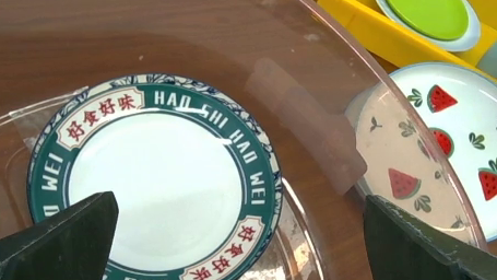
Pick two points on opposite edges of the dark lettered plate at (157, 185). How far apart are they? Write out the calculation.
Physical size: about 21.1 cm
Edges: (74, 96), (242, 275)
Size in pixels = sqrt((242 - 74)^2 + (275 - 96)^2) = 245 px
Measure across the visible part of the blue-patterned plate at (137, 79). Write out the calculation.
Physical size: about 21.2 cm
Edges: (73, 96), (243, 274)
Size in pixels = sqrt((243 - 73)^2 + (274 - 96)^2) = 246 px
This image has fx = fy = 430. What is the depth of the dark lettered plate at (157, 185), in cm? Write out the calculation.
Distance from the camera = focal length * physical size / size in pixels = 430 * 21.1 / 245 = 37.0 cm
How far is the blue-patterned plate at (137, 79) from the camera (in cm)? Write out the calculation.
Distance from the camera = focal length * physical size / size in pixels = 430 * 21.2 / 246 = 37.1 cm
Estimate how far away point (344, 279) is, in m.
0.401
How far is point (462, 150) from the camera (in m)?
0.468
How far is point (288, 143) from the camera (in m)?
0.462
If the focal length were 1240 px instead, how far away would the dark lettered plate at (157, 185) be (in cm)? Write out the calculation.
Distance from the camera = focal length * physical size / size in pixels = 1240 * 21.1 / 245 = 106.8 cm
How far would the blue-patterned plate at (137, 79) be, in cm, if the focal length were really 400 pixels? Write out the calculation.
Distance from the camera = focal length * physical size / size in pixels = 400 * 21.2 / 246 = 34.5 cm
